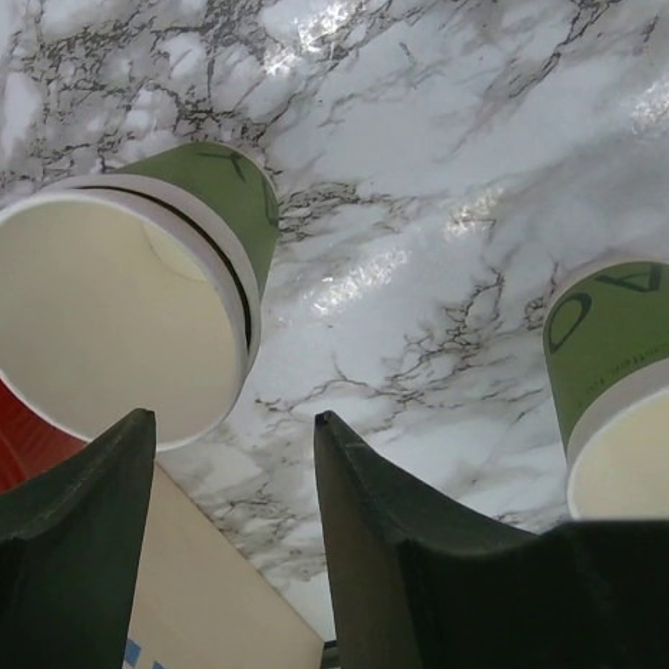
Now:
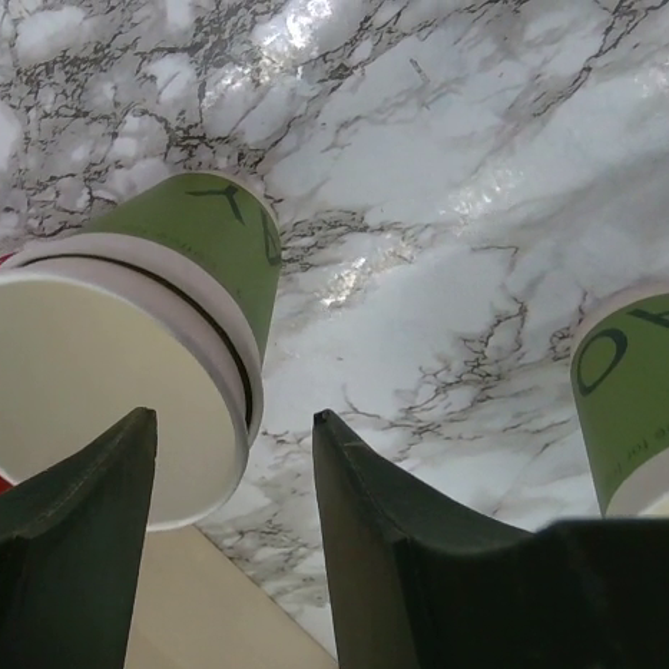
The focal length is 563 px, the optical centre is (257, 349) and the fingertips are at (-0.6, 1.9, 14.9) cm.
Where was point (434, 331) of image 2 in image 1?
[419, 300]
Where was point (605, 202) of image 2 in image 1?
[574, 179]
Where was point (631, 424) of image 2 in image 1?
[590, 368]
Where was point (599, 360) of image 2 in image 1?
[566, 319]
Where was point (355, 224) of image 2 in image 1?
[348, 195]
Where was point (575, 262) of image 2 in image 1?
[547, 235]
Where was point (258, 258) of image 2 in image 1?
[258, 214]
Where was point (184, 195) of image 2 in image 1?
[192, 156]
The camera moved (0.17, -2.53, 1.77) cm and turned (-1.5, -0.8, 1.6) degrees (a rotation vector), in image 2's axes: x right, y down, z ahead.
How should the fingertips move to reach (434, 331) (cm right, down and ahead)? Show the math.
Match in image 1: (419, 300)
Lens distortion: small
With the camera's turn undone = (419, 300) rotated by (1.5, 0.8, -1.6) degrees = (426, 280)
Disparity in y = 280 − 331 = -51 px
Pixels from centre = 280 − 349 = -69 px
Depth = (focal length × move down − pixels from centre × move ahead) ÷ disparity = (563 × (-2.53) − (-69) × 1.77) ÷ (-51) = (-1424.39 − (-122.13)) ÷ (-51) = -1302.26 ÷ (-51) = 25.5 cm
Right of the camera = (x − centre x) × depth ÷ focal length = (434 − 257) × 25.5 ÷ 563 = 8.0 cm
Down from the camera = (y − centre y) × depth ÷ focal length = (331 − 349) × 25.5 ÷ 563 = -0.8 cm
From the fingertips = (right, down, depth) − fingertips = (8.0, -0.8, 25.5) − (-0.6, 1.9, 14.9) = (8.6, -2.7, 10.6) cm
Between the fingers? no
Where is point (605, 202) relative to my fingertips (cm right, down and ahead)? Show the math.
Match in image 1: (574, 179)
Lens distortion: small
With the camera's turn undone = (574, 179) rotated by (1.5, 0.8, -1.6) degrees = (582, 152)
Disparity in y = 152 − 202 = -50 px
Pixels from centre = 152 − 349 = -197 px
Depth = (focal length × move down − pixels from centre × move ahead) ÷ disparity = (563 × (-2.53) − (-197) × 1.77) ÷ (-50) = (-1424.39 − (-348.69)) ÷ (-50) = -1075.7 ÷ (-50) = 21.5 cm
Right of the camera ≈ 13.5 cm
Down from the camera ≈ -5.6 cm
From the fingertips = (right, down, depth) − fingertips = (13.5, -5.6, 21.5) − (-0.6, 1.9, 14.9) = (14.1, -7.5, 6.6) cm
Between the fingers? no
